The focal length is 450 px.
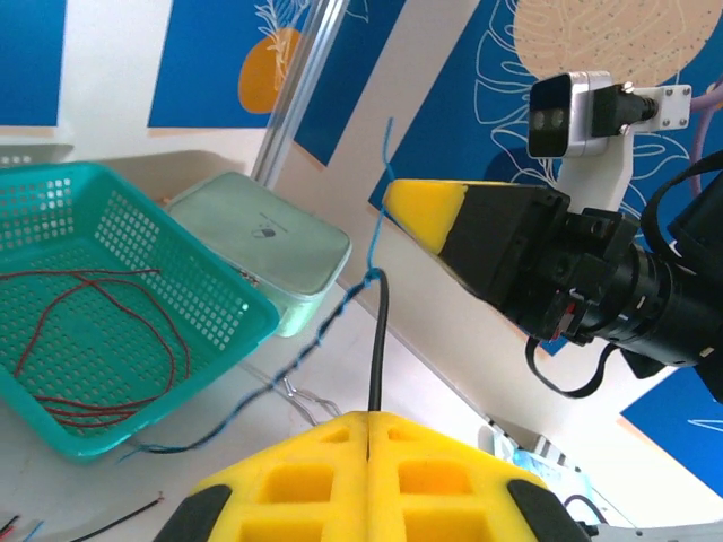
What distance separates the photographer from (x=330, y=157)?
0.853 metres

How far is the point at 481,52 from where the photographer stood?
2.161ft

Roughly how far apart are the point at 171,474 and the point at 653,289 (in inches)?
17.63

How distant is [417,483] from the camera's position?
0.073 meters

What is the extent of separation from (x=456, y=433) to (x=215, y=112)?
0.650m

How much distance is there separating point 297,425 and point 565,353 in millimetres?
430

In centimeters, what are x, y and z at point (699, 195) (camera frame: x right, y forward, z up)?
(17.9, 23.3, 3.9)

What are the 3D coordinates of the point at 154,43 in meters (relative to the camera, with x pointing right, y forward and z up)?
(-0.281, 0.594, 0.307)

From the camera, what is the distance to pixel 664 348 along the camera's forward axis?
23.9 cm

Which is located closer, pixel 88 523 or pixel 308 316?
pixel 88 523

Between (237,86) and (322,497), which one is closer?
(322,497)

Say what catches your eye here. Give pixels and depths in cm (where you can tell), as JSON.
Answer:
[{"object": "teal basket", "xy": [171, 395], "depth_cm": 39.2}, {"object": "blue cable", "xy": [375, 242]}, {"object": "tabletop", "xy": [340, 374], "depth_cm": 64.8}, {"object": "black cable", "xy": [381, 328]}, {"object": "pale green container", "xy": [261, 232], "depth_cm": 67.5}]

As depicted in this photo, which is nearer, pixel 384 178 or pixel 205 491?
pixel 205 491

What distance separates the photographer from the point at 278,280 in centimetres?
60.4

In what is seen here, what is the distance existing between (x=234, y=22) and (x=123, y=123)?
22.4cm

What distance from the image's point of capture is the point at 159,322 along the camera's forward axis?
1.861ft

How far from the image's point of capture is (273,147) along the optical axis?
890 mm

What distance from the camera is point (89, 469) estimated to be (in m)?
0.412
